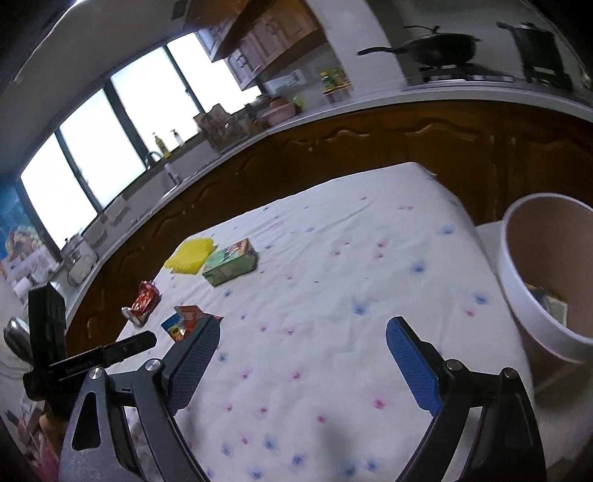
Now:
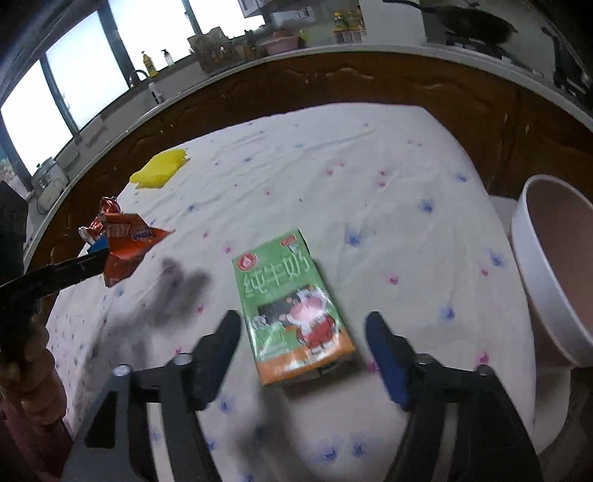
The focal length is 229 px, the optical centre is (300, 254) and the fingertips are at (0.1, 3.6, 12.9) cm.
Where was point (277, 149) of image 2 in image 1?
[293, 234]
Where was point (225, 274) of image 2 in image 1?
[263, 349]
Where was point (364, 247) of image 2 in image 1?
[368, 314]
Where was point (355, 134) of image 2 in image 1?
[356, 209]
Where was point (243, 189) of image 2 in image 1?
[268, 275]
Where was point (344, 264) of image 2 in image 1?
[353, 331]
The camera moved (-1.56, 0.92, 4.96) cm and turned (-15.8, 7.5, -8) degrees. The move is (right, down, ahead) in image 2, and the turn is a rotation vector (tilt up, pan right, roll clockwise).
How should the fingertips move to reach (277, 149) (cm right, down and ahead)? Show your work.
In image 1: (293, 234)
Lens distortion: too large to triangulate
Estimated depth ≈ 28.6 cm
Right of the camera ≈ -3.1 cm
Down from the camera ≈ -14.3 cm
From the fingertips = (right, down, depth) − fingertips = (-3.1, -14.3, 28.6) − (0.1, 3.6, 12.9) = (-3.2, -17.9, 15.7) cm
If I closed now, would that point be between the fingertips? no
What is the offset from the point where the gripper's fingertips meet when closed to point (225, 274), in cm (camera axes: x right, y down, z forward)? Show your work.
In image 1: (263, 349)
Lens distortion: small
With the camera's turn undone = (263, 349) rotated by (15.8, -7.5, 8) degrees = (227, 275)
Parallax in x = 227 − 225 = 2 px, too small to triangulate
Estimated depth ≈ 17.7 cm
Right of the camera ≈ -6.0 cm
Down from the camera ≈ 1.6 cm
From the fingertips = (right, down, depth) − fingertips = (-6.0, 1.6, 17.7) − (0.1, 3.6, 12.9) = (-6.1, -2.0, 4.8) cm
If I closed now, would that point be between the fingertips? no
